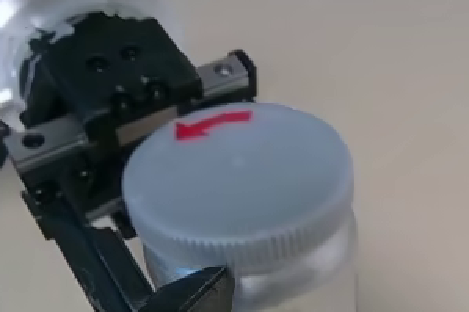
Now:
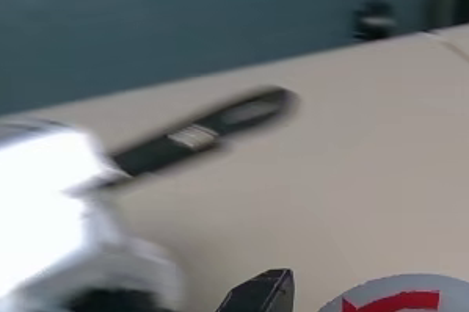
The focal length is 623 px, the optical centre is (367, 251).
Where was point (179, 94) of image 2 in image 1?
out of view
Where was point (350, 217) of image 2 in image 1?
[336, 63]
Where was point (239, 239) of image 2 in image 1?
hidden
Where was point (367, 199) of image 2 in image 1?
[352, 47]
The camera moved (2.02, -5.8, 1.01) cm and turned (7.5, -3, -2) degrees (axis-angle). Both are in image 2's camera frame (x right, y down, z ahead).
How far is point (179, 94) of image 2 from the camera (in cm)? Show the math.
Match in image 1: out of view, so can't triangulate
Depth by eye ≈ 67.5 cm
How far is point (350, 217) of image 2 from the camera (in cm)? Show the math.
Match in image 1: (336, 63)
Lens distortion: small
Without the rotation = (336, 63) rotated by (-7.5, 3, 2) degrees = (374, 149)
Disparity in y = 149 - 217 = -68 px
Pixels from centre = 149 - 251 = -102 px
Depth = (focal length × move down - pixels from centre × move ahead) / disparity = (623 × (-5.8) - (-102) × 1.01) / (-68) = (-3613.4 - (-103.02)) / (-68) = -3510.38 / (-68) = 51.6 cm
